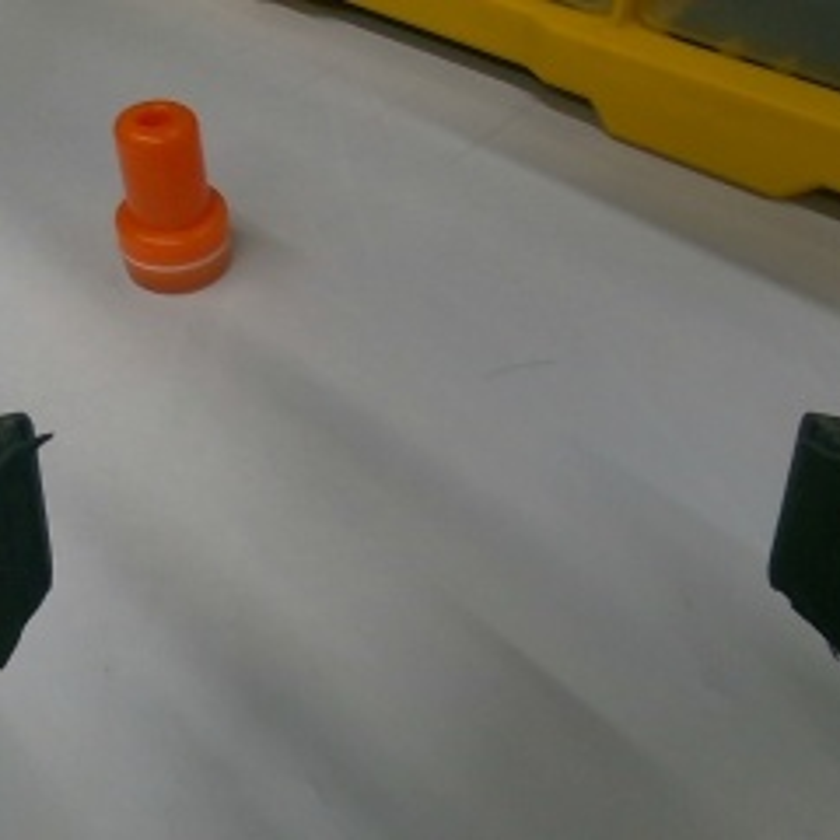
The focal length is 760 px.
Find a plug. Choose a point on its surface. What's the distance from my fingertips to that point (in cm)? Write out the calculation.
Where the fingertips would meet: pixel (405, 464), depth ≈ 11.2 cm
Plug: pixel (173, 197), depth ≈ 16.4 cm
Forward = object depth - fingertip depth = 16.4 - 11.2 = 5.2 cm
Right of the fingertips ≈ -4.6 cm
Down from the fingertips ≈ -5.4 cm
Straight-line distance = sqrt(forward^2 + right^2 + down^2) = sqrt(5.2^2 + (-4.6)^2 + (-5.4)^2) = 8.8 cm
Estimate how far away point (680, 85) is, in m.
0.20
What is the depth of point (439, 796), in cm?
11.0
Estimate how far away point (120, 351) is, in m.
0.17
